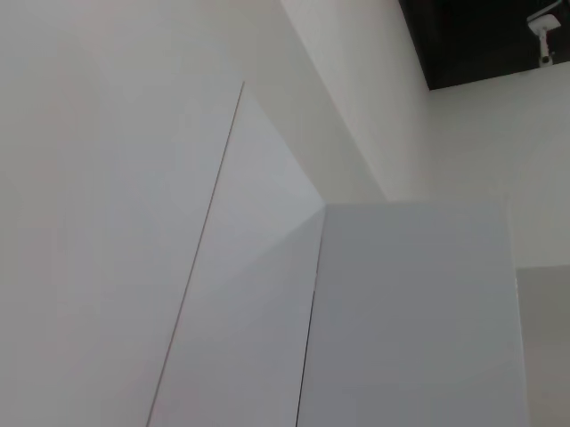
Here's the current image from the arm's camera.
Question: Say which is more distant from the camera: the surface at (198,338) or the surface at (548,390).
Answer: the surface at (548,390)

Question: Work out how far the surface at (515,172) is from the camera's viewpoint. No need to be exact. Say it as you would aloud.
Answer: two hundred twenty-five centimetres

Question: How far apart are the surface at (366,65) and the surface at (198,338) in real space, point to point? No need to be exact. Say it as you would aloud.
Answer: one hundred thirty-three centimetres

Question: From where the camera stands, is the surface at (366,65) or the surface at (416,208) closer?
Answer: the surface at (416,208)

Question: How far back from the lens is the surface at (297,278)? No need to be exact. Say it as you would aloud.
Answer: one hundred six centimetres

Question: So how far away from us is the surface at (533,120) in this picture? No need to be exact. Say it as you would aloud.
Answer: two hundred thirty-nine centimetres

